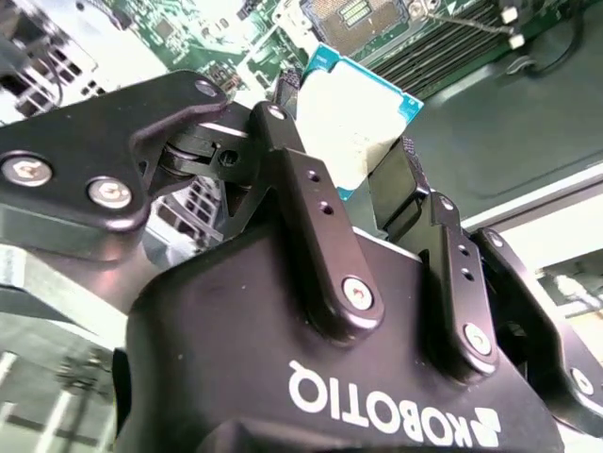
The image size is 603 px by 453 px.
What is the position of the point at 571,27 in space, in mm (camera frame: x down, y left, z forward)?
(-136, -186, 254)

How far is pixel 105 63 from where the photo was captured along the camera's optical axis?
1.021 feet

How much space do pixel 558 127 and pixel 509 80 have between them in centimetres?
6.9

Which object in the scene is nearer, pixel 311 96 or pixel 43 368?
pixel 311 96

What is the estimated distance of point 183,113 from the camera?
3.35 inches

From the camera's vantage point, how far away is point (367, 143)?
13.7 cm

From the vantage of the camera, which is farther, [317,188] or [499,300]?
[499,300]

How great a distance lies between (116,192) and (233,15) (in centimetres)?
25.5

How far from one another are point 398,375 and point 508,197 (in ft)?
0.585

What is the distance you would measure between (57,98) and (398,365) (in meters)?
0.311

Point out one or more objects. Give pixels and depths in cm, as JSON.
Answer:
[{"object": "cpu", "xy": [357, 99], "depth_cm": 12.9}]

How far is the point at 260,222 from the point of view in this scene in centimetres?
8.9

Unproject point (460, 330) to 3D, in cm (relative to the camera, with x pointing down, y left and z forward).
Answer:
(1.9, -2.8, 6.6)

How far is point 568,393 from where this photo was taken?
7.5cm

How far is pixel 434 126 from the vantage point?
28.5cm

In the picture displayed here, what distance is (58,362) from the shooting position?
2475mm

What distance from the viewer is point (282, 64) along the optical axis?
0.959 ft

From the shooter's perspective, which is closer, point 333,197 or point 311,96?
point 333,197
